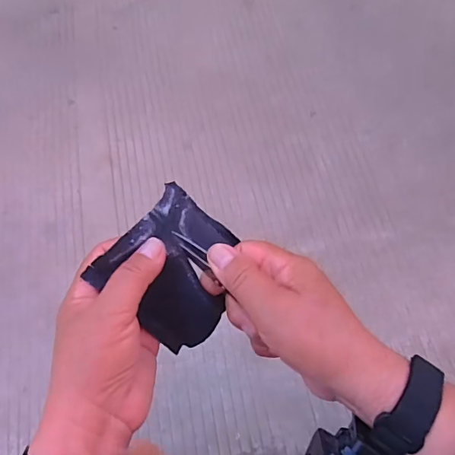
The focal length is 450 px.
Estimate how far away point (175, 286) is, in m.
0.30
